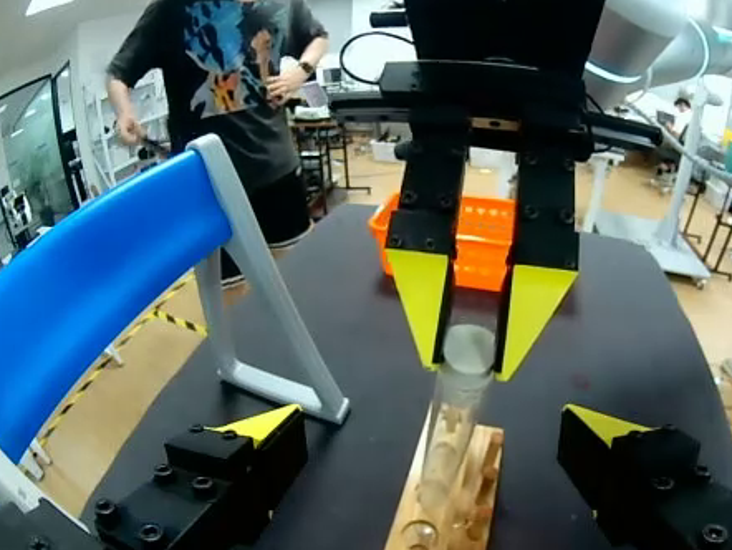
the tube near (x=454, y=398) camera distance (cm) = 11.0
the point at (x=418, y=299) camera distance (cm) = 10.5
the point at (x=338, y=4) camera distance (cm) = 444.5
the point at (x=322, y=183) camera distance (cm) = 271.7
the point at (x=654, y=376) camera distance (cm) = 30.9
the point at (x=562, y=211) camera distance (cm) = 9.8
